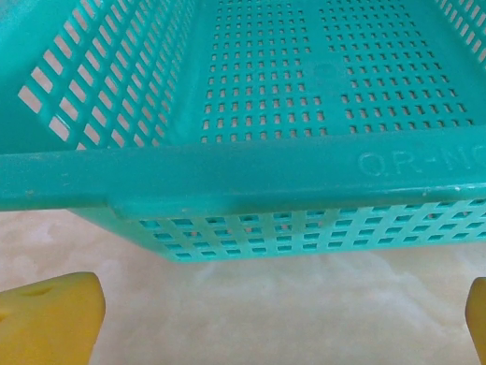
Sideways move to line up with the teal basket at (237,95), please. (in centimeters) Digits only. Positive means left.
3.1
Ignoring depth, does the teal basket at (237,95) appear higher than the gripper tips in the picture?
yes
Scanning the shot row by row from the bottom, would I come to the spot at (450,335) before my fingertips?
yes
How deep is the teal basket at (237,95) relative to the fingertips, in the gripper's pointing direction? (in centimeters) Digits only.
17.1
